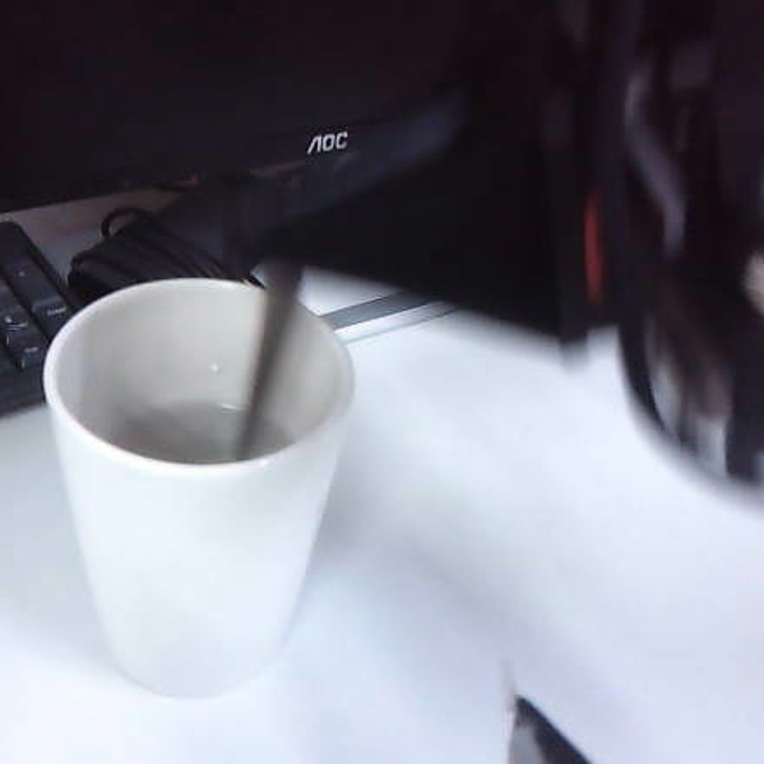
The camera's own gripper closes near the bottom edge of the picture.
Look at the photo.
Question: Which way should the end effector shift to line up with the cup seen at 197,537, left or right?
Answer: Left.

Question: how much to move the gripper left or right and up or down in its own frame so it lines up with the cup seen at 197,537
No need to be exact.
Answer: 2 cm to the left, then 4 cm down.

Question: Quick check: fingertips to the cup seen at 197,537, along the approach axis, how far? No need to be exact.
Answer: 9 cm.

